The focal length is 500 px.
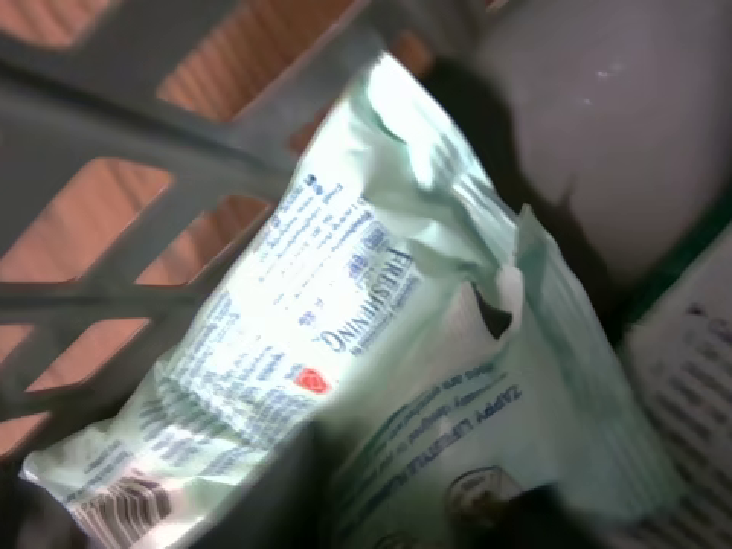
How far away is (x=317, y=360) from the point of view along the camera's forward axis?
8.9 cm

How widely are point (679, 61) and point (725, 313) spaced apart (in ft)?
0.148

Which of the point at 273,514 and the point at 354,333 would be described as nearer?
the point at 273,514

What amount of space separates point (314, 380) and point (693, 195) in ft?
0.245

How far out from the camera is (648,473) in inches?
3.14

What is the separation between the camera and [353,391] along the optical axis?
0.288ft

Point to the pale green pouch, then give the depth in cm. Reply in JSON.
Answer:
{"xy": [356, 290], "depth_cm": 8.6}

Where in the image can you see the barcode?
[121, 496]

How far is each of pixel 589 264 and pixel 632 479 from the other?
3.8 centimetres

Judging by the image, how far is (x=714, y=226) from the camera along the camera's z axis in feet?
0.274

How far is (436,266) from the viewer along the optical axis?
0.280 feet

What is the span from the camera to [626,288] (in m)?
0.088

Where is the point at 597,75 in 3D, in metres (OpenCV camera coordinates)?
(0.043, -0.037, 0.090)

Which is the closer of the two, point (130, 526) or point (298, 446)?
point (298, 446)

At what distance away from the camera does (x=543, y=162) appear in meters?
0.093

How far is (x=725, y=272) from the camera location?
79 mm

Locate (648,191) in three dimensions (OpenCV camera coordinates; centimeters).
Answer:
(5.1, -1.5, 8.6)
